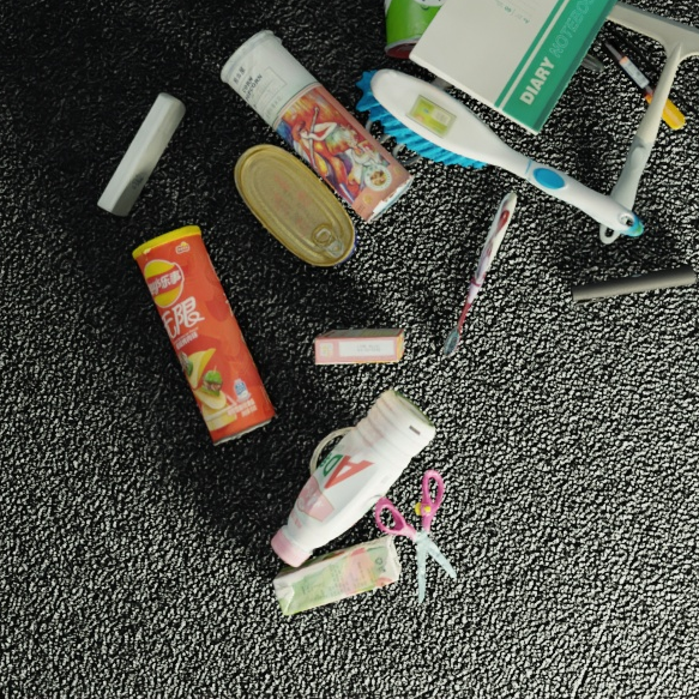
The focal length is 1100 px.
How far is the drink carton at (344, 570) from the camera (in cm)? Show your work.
Edges: (276, 596), (398, 556)
Actual span across the view ≈ 13.1 cm
Span in the image = sqrt((398 - 276)^2 + (596 - 556)^2) = 128 px
Distance from the camera = focal length * actual span / span in the image = 1100 * 13.1 / 128 = 112.6 cm
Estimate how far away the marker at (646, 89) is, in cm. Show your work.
Edges: (604, 41), (683, 127)
Actual span across the view ≈ 12.5 cm
Span in the image = sqrt((683 - 604)^2 + (127 - 41)^2) = 117 px
Distance from the camera = focal length * actual span / span in the image = 1100 * 12.5 / 117 = 117.5 cm
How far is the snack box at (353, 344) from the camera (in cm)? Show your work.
Edges: (313, 347), (403, 344)
Actual span across the view ≈ 8.9 cm
Span in the image = sqrt((403 - 313)^2 + (347 - 344)^2) = 90 px
Distance from the camera = focal length * actual span / span in the image = 1100 * 8.9 / 90 = 108.8 cm
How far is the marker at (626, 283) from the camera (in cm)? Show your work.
Edges: (571, 294), (696, 274)
Actual span across the view ≈ 13.3 cm
Span in the image = sqrt((696 - 571)^2 + (294 - 274)^2) = 127 px
Distance from the camera = focal length * actual span / span in the image = 1100 * 13.3 / 127 = 115.2 cm
